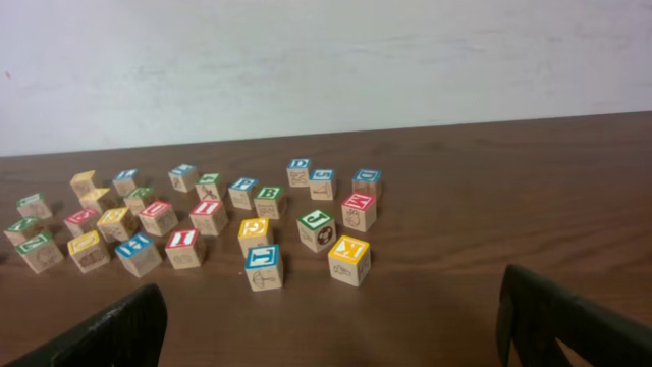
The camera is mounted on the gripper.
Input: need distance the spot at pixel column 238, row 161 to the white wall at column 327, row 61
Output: 0.227 meters
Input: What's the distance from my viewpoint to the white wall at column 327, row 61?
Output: 0.558 meters
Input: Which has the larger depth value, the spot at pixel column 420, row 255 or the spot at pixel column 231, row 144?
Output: the spot at pixel column 231, row 144
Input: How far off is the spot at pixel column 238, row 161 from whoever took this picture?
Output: 0.567 meters
